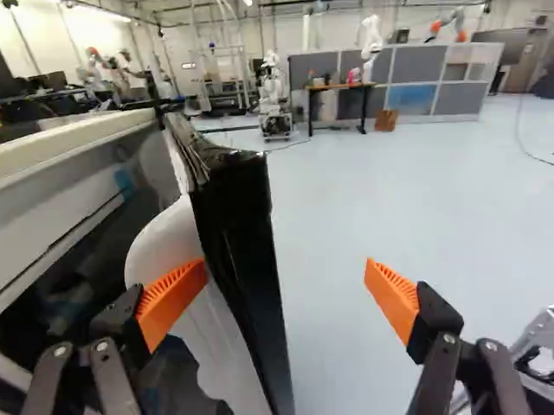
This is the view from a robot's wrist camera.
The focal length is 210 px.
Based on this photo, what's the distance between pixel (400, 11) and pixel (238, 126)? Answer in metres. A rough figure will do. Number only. 6.3
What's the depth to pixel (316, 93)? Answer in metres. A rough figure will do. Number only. 3.6
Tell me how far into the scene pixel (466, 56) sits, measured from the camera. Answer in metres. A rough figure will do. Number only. 3.2
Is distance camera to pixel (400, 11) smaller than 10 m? yes
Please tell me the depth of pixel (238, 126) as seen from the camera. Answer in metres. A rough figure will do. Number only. 4.6
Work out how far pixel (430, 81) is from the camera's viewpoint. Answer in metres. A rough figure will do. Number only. 3.4
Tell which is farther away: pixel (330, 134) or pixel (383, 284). pixel (330, 134)
